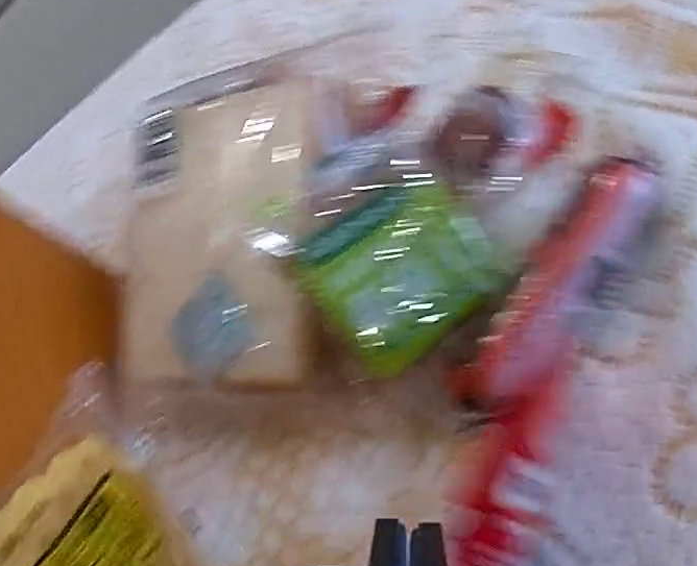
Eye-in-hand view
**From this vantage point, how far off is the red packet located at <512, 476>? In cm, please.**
22

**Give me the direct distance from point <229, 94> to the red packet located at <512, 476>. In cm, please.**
18

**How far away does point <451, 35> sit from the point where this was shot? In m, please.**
0.34

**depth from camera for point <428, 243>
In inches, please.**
9

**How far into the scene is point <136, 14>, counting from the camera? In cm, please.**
64

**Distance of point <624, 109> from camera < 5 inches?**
no

